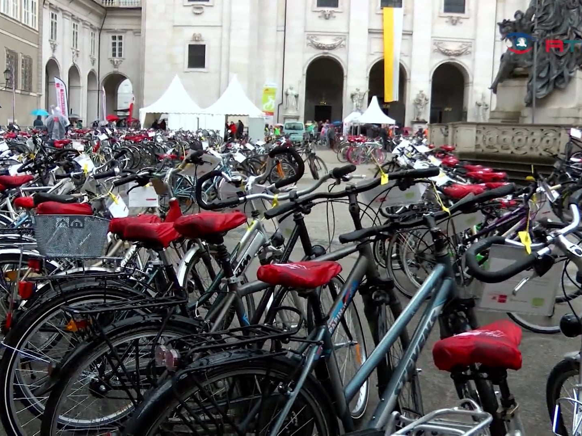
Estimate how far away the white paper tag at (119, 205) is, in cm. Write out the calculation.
Edges: (111, 194), (124, 217)
Actual size: about 16.2 cm
Size in pixels = sqrt((124 - 111)^2 + (217 - 194)^2) = 26 px
Focal length: about 700 px
Depth = focal length * actual size / size in pixels = 700 * 16.2 / 26 = 436.2 cm
